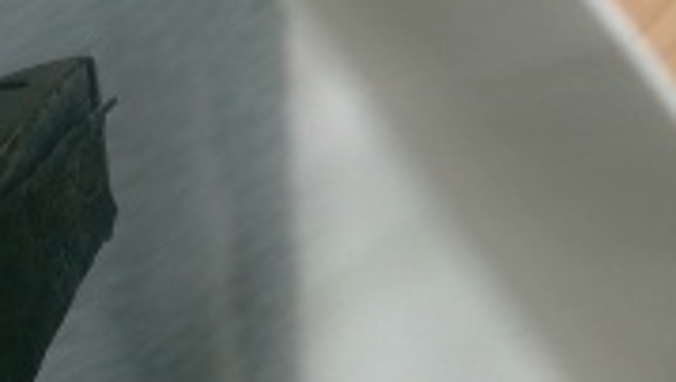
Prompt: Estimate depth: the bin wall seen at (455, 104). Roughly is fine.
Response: 213 mm, roughly.

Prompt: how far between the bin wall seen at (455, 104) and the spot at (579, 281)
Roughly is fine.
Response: Looks like 55 mm.

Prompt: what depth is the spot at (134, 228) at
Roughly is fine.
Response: The spot at (134, 228) sits about 214 mm away.

